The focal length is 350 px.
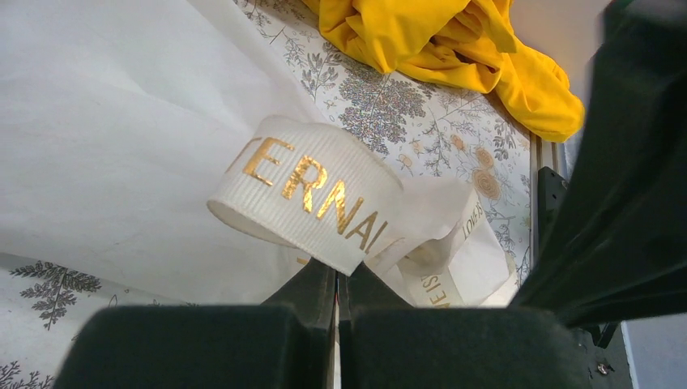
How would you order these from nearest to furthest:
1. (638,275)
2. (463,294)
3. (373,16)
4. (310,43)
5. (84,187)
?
(638,275) < (84,187) < (463,294) < (373,16) < (310,43)

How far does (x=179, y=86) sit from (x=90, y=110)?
66 millimetres

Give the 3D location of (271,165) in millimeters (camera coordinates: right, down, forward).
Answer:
(-15, -7, 72)

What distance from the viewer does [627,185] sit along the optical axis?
0.10 meters

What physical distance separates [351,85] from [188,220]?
0.814 ft

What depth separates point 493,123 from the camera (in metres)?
0.46

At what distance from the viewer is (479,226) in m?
0.24

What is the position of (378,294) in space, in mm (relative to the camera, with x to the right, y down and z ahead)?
(8, 23, 85)

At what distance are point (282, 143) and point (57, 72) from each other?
149 mm

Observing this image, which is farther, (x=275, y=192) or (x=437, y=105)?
(x=437, y=105)

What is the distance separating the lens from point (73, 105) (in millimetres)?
151

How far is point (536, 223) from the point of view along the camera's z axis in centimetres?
38.3

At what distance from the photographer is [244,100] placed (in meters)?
0.24

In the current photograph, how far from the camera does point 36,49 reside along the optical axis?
0.16 m

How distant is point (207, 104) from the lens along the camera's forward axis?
0.22 m

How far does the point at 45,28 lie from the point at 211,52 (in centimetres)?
8.7

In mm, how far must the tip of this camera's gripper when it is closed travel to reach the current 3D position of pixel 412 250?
41

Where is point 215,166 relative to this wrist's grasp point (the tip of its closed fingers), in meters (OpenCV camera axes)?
(-0.062, -0.035, 0.024)

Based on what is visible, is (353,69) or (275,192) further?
(353,69)

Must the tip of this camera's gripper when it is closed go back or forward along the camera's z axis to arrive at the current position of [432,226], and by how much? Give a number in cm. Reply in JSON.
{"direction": "forward", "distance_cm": 3.3}

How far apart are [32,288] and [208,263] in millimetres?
86

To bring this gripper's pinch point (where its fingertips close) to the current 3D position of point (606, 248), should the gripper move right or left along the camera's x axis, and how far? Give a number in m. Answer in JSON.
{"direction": "right", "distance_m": 0.082}

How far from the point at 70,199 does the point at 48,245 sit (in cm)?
2.3

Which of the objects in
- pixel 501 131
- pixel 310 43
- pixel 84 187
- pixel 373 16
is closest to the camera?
pixel 84 187

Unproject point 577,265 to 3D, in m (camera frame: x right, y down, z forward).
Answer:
(0.077, 0.022, 0.115)

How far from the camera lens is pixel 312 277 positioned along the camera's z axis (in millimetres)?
96
